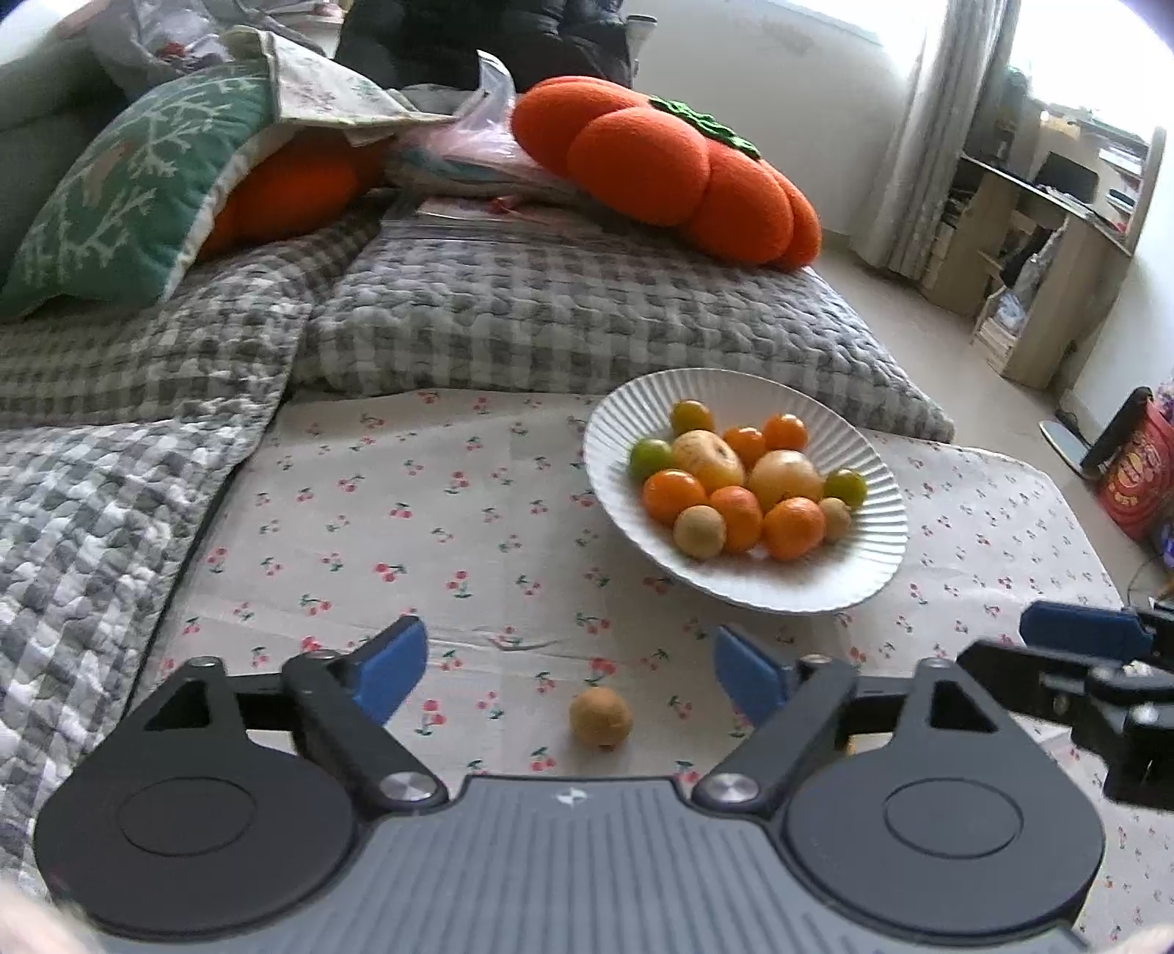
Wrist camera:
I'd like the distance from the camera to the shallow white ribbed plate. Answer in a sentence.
The z-distance from the camera to the shallow white ribbed plate is 0.285 metres.
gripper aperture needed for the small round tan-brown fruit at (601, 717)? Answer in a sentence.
The small round tan-brown fruit at (601, 717) is approximately 0.028 metres in width.
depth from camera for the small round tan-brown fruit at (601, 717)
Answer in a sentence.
The z-distance from the camera to the small round tan-brown fruit at (601, 717) is 0.231 metres.
